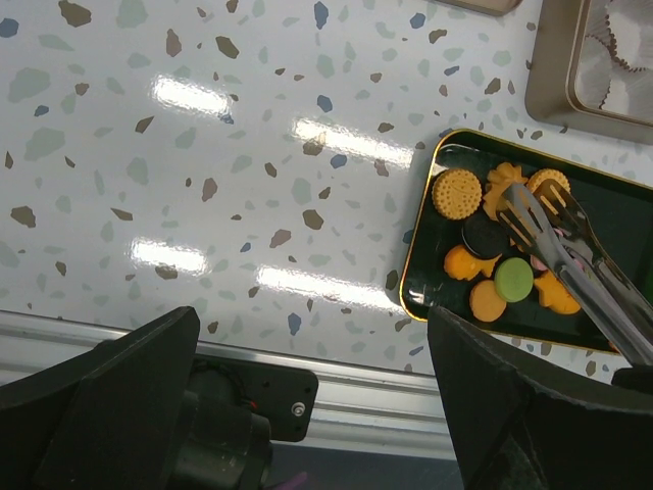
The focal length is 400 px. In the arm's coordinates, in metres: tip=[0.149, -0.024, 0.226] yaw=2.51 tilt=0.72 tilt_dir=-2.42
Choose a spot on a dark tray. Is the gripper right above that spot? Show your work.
Dark tray: at (617, 204)
Spot straight below the gripper: (275, 241)
Gap right in the image ~ 0.368 m
Gap up in the image ~ 0.032 m
Image right, in the arm's axes = (cos(yaw), sin(yaw)) = (cos(2.51), sin(2.51)) = (-0.807, 0.590)
Image up, in the arm's axes = (-sin(yaw), cos(yaw)) = (-0.590, -0.807)
Move = gap right * image right + gap up * image up = 0.368 * (-0.807, 0.590) + 0.032 * (-0.590, -0.807) = (-0.316, 0.191) m
New position = tip + move = (0.149, -0.024) + (-0.316, 0.191) = (-0.167, 0.167) m
Length of the move = sqrt((-0.316)**2 + 0.191**2) = 0.369 m
Lined up (within 0.02 m)? 0.369 >= 0.02, so no
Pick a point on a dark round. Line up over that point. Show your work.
Dark round: at (486, 239)
Spot straight below the gripper: (275, 241)
Gap right in the image ~ 0.193 m
Gap up in the image ~ 0.001 m
Image right, in the arm's axes = (cos(yaw), sin(yaw)) = (cos(2.51), sin(2.51)) = (-0.807, 0.590)
Image up, in the arm's axes = (-sin(yaw), cos(yaw)) = (-0.590, -0.807)
Move = gap right * image right + gap up * image up = 0.193 * (-0.807, 0.590) + 0.001 * (-0.590, -0.807) = (-0.156, 0.113) m
New position = tip + move = (0.149, -0.024) + (-0.156, 0.113) = (-0.007, 0.089) m
Length of the move = sqrt((-0.156)**2 + 0.113**2) = 0.193 m
Lined up already (within 0.02 m)? 0.193 >= 0.02, so no
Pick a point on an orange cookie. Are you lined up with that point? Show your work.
Orange cookie: at (456, 188)
Spot straight below the gripper: (275, 241)
Gap right in the image ~ 0.166 m
Gap up in the image ~ 0.049 m
Image right, in the arm's axes = (cos(yaw), sin(yaw)) = (cos(2.51), sin(2.51)) = (-0.807, 0.590)
Image up, in the arm's axes = (-sin(yaw), cos(yaw)) = (-0.590, -0.807)
Move = gap right * image right + gap up * image up = 0.166 * (-0.807, 0.590) + 0.049 * (-0.590, -0.807) = (-0.163, 0.058) m
New position = tip + move = (0.149, -0.024) + (-0.163, 0.058) = (-0.014, 0.034) m
Length of the move = sqrt((-0.163)**2 + 0.058**2) = 0.173 m
Lined up (within 0.02 m)? 0.173 >= 0.02, so no
